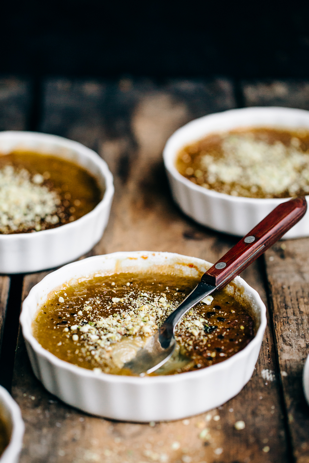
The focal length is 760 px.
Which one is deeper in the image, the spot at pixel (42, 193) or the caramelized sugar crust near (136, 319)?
spot at pixel (42, 193)

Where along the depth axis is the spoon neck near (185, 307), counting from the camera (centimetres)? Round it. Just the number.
40

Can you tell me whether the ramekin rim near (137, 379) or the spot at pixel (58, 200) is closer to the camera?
ramekin rim near (137, 379)

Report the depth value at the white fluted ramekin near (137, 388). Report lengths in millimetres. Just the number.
357

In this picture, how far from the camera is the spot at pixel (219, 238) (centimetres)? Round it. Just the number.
52

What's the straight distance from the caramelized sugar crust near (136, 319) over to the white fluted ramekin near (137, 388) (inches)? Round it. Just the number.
2

